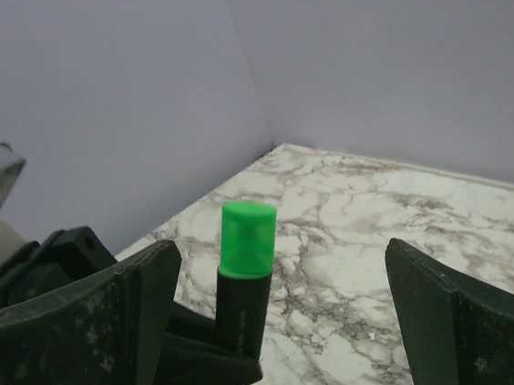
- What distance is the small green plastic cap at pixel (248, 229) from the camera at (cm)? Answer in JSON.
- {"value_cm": 16.2}
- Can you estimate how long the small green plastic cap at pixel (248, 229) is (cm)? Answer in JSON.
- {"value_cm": 3.7}
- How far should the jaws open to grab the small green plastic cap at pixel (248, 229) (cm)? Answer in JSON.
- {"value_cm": 2.5}
